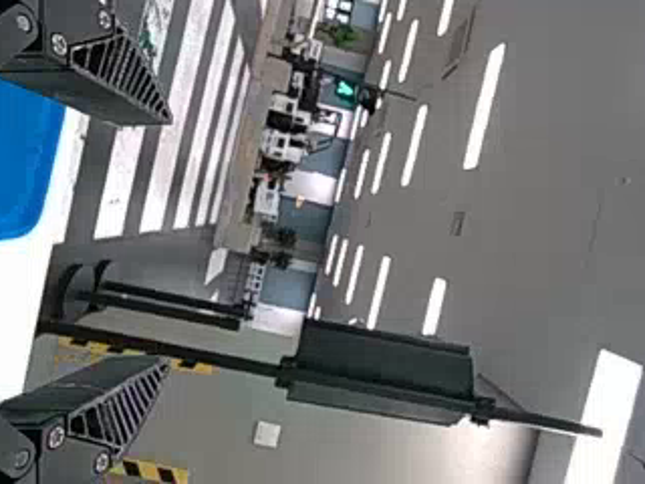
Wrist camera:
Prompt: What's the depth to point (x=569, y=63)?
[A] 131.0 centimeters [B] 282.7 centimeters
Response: B

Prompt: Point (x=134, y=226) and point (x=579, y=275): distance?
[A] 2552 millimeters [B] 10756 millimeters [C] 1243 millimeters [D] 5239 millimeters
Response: A

